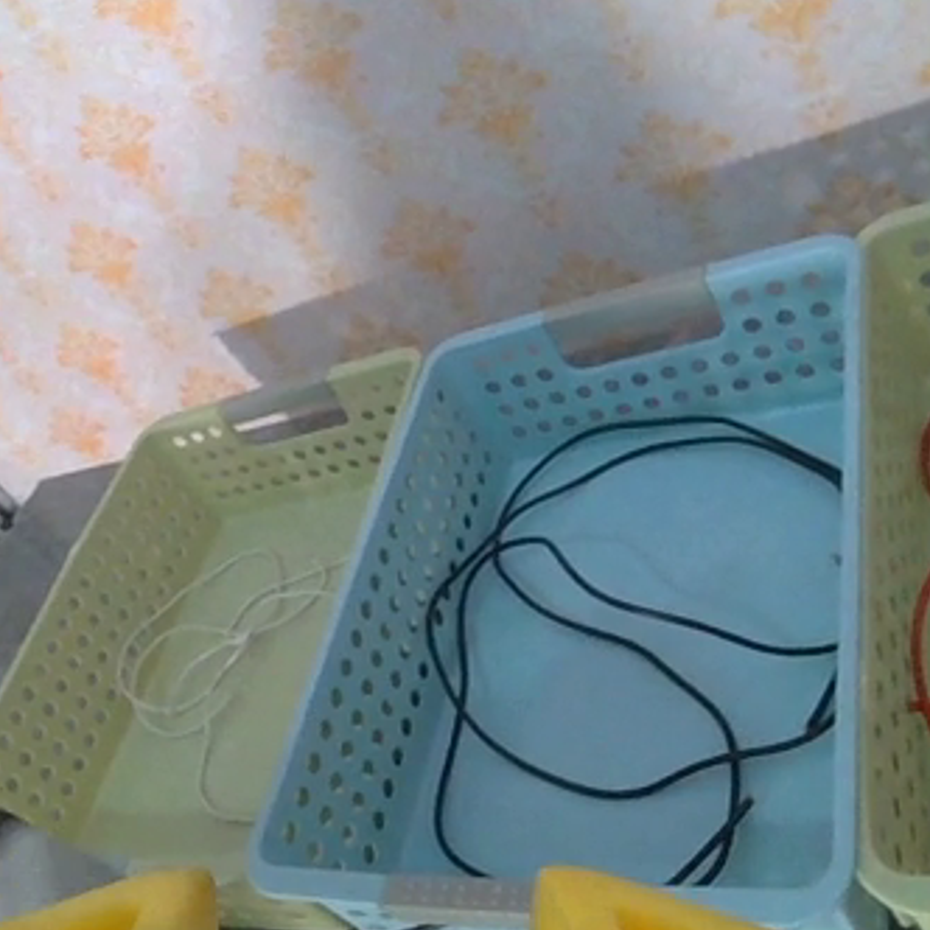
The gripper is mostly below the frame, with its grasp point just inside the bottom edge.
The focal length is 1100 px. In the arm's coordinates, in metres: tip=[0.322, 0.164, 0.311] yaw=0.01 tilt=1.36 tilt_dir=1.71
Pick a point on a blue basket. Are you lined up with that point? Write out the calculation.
Blue basket: at (732, 539)
Spot straight below the gripper: below the picture
Offset right in the picture ≈ 0.016 m
Offset up in the picture ≈ 0.311 m
Picture right, in the arm's axes = (cos(yaw), sin(yaw)) = (cos(0.01), sin(0.01)) = (1.000, 0.010)
Picture up, in the arm's axes = (-sin(yaw), cos(yaw)) = (-0.010, 1.000)
Move = offset right × picture right + offset up × picture up = 0.016 × (1.000, 0.010) + 0.311 × (-0.010, 1.000) = (0.013, 0.311) m
Goal = tip + move = (0.322, 0.164) + (0.013, 0.311) = (0.335, 0.475) m
Length of the move = √(0.013² + 0.311²) = 0.311 m
Lined up (within 0.02 m)? 0.311 ≥ 0.02, so no
